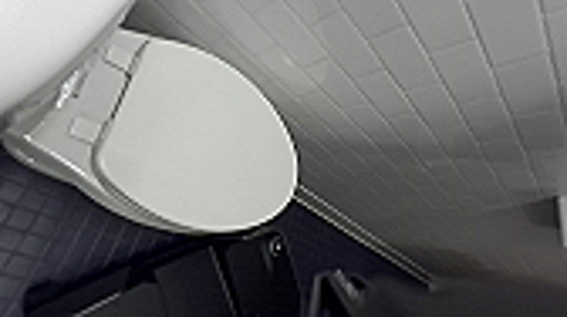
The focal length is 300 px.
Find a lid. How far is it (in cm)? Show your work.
Pixel: (197, 156)
Endpoints: (122, 104), (291, 188)
Span in pixels = sqrt((291 - 122)^2 + (188 - 104)^2) = 189 px
Physical span: about 40.5 cm
Distance = focal length * physical span / span in pixels = 300 * 40.5 / 189 = 64.3 cm
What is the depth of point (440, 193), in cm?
102.4
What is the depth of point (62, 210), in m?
0.815
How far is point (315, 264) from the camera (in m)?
1.544
